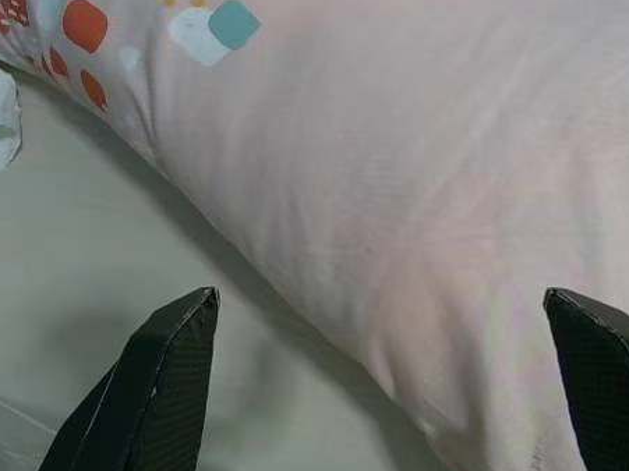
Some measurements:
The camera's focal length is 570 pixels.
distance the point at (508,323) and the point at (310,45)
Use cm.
14.7 centimetres
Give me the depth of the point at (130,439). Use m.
0.071 metres
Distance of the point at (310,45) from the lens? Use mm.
253 millimetres
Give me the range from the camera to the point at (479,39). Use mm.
243 millimetres
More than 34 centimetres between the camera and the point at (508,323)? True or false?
false
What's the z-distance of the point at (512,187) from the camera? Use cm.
21.3 centimetres
